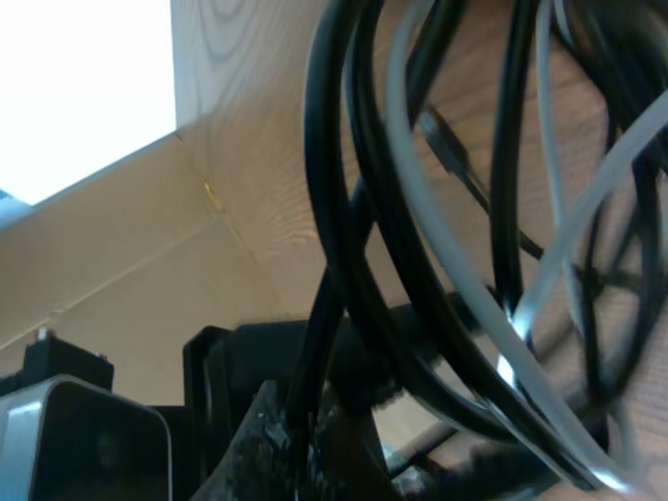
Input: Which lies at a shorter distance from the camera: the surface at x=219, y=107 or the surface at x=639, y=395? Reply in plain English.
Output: The surface at x=639, y=395 is closest.
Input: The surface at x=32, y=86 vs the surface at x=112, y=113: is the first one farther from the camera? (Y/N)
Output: N
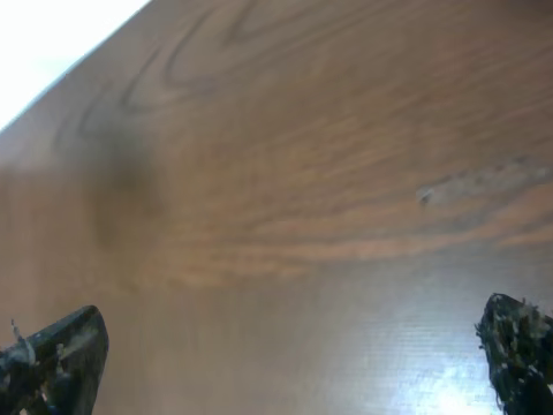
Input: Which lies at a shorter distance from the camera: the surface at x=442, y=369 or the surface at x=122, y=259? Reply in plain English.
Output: The surface at x=442, y=369 is closest.
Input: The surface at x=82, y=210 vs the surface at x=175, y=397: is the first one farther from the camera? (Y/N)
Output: Y
